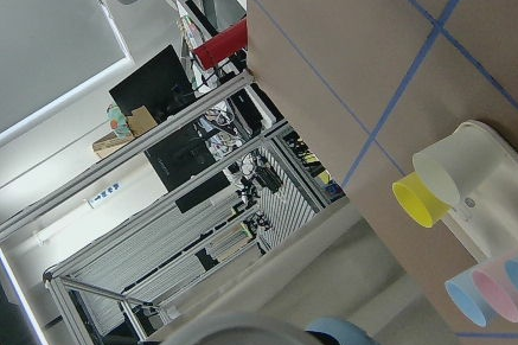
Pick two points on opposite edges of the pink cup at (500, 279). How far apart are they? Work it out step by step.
Real size: about 7.8 cm
Endpoints: (500, 256), (502, 316)
Apparent size = sqrt((502 - 500)^2 + (316 - 256)^2) = 60 px
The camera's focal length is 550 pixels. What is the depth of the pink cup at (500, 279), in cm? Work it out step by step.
Distance from the camera = focal length * real size / apparent size = 550 * 7.8 / 60 = 71.5 cm
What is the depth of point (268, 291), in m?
1.838
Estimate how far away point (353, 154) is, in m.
1.149
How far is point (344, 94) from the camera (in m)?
1.007
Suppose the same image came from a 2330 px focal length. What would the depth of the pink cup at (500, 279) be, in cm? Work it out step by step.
Distance from the camera = focal length * real size / apparent size = 2330 * 7.8 / 60 = 302.9 cm
